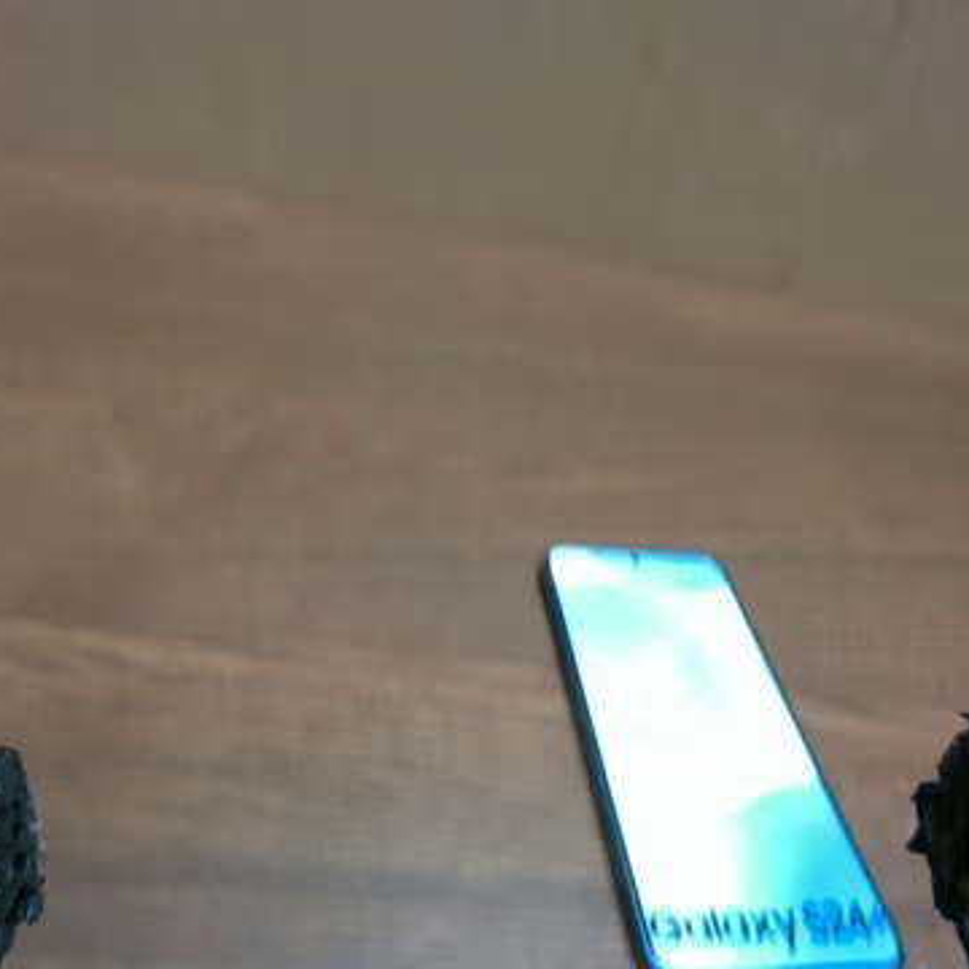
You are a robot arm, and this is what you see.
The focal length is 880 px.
hand lined up w/ the phone at x=746, y=889 to within 2 inches? Answer in JSON. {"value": false}
Forward distance along the gripper's pointing direction, fingertips to the phone at x=746, y=889? I need it in inches. Answer in JSON. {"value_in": 3.9}
